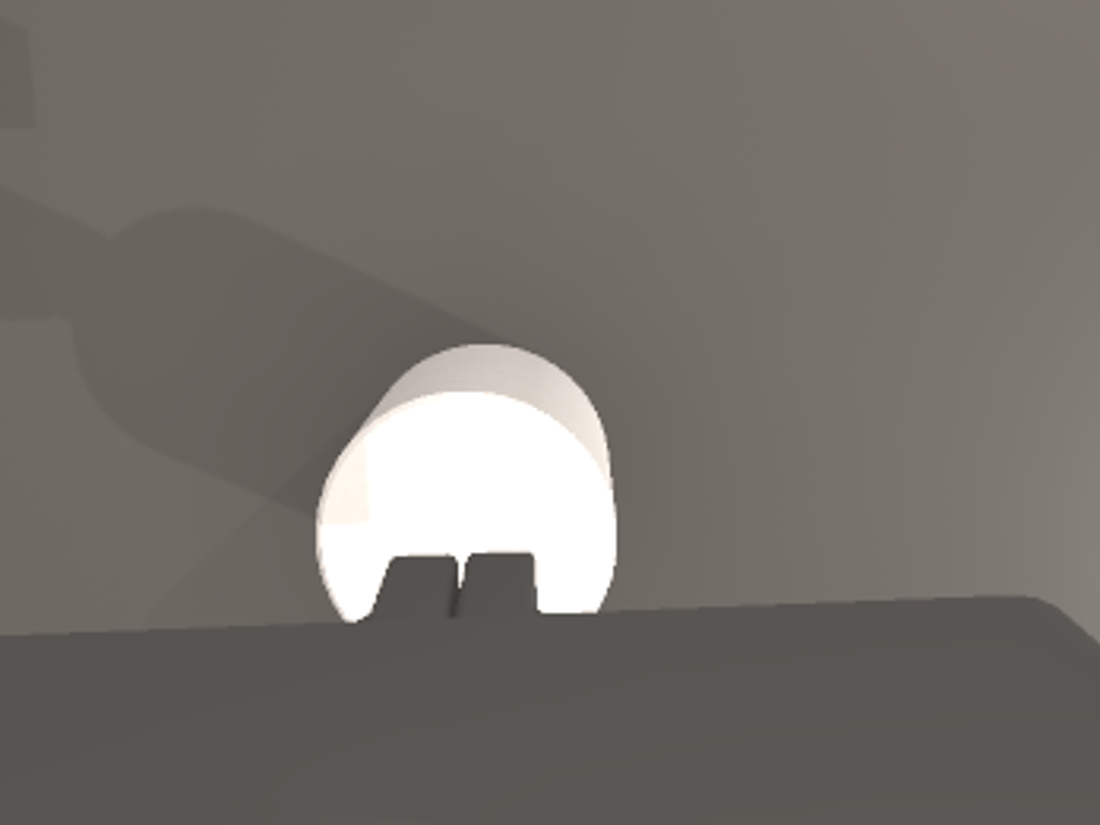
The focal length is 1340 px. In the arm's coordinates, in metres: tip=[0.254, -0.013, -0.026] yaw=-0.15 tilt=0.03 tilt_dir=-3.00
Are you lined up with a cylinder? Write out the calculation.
Cylinder: pixel (472, 478)
Spot straight below the gripper: (476, 554)
Offset right in the image ≈ -0.001 m
Offset up in the image ≈ 0.010 m
Image right, in the arm's axes = (cos(yaw), sin(yaw)) = (cos(-0.15), sin(-0.15)) = (0.989, -0.149)
Image up, in the arm's axes = (-sin(yaw), cos(yaw)) = (0.149, 0.989)
Move = offset right × image right + offset up × image up = -0.001 × (0.989, -0.149) + 0.010 × (0.149, 0.989) = (0.001, 0.010) m
Goal = tip + move = (0.254, -0.013) + (0.001, 0.010) = (0.255, -0.003) m
Length of the move = √(0.001² + 0.010²) = 0.010 m
Lined up (within 0.02 m)? 0.010 < 0.02, so yes
